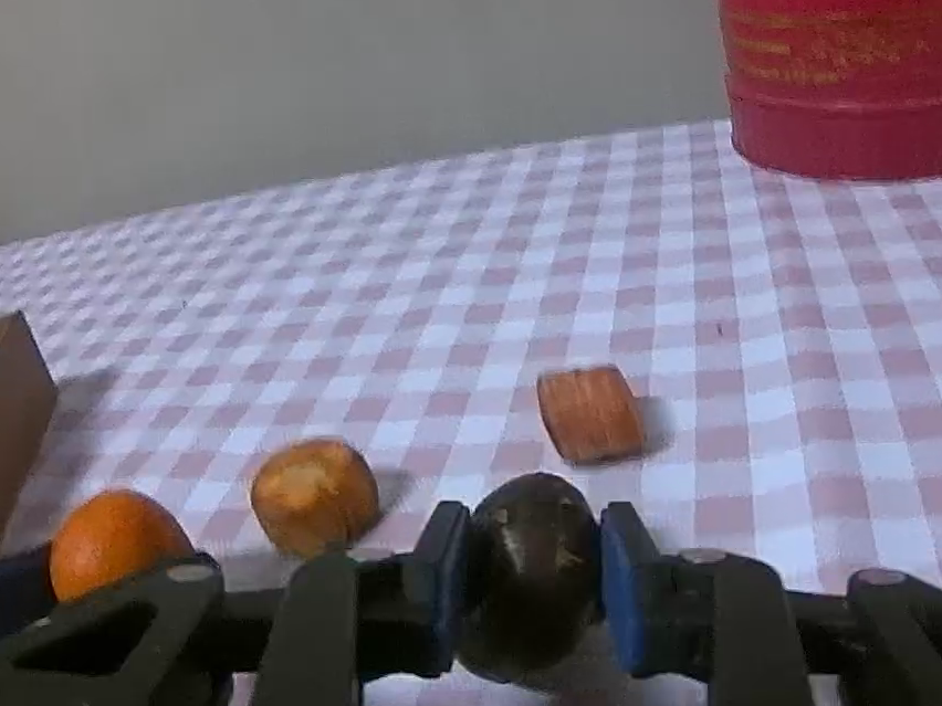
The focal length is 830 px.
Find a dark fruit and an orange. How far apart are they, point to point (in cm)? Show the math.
Dark fruit: pixel (533, 545), depth ≈ 12.6 cm
Orange: pixel (115, 535), depth ≈ 16.3 cm
Offset across the image ≈ 9.4 cm
Depth offset = 16.3 − 12.6 = 3.7 cm
Distance = √(offset across the image² + depth offset²) = √(9.4² + 3.7²) = 10.1 cm
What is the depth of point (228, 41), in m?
0.512
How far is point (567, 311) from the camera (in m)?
0.300
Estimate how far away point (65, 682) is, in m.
0.061
